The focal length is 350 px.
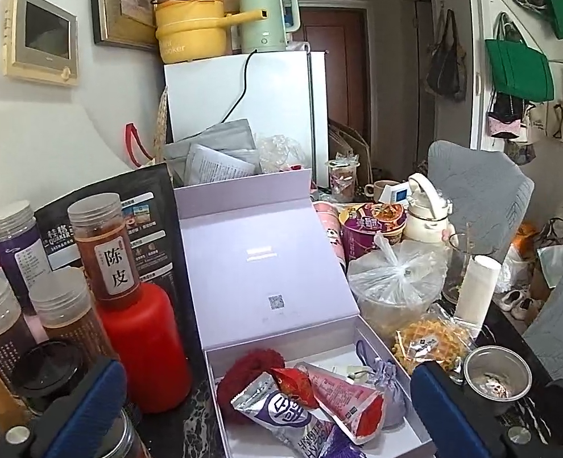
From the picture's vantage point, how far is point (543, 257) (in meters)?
1.512

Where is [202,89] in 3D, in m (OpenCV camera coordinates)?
(-0.240, -0.439, 1.014)

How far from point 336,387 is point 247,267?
210mm

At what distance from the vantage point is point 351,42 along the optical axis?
11.578ft

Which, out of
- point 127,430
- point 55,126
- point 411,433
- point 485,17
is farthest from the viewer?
point 485,17

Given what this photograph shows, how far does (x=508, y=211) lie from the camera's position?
2.167 ft

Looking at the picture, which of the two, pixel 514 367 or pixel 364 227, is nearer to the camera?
pixel 514 367

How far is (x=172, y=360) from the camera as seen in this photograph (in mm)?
379

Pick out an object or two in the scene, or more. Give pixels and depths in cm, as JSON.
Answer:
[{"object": "silver-purple snack pouch", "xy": [284, 415], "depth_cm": 32.9}, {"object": "jars", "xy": [0, 318], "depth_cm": 21.5}, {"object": "pink packet", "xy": [347, 401], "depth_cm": 36.6}, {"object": "small red packet", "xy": [296, 381], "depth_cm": 37.3}, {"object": "lilac drawstring sachet", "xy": [384, 381], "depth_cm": 36.4}, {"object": "purple tassel", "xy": [344, 455], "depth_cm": 32.2}]

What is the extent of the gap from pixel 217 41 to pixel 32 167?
0.751 m

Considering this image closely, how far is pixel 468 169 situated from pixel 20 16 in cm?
105.2

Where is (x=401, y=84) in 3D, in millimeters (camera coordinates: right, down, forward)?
(1169, -1422, 3072)

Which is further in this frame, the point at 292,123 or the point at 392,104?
the point at 392,104

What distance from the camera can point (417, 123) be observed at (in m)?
2.979

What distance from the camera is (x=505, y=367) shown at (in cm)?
37.6

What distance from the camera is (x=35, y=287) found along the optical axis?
0.257 metres

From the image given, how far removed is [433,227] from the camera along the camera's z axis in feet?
1.992

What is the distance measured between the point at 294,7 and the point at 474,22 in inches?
49.94
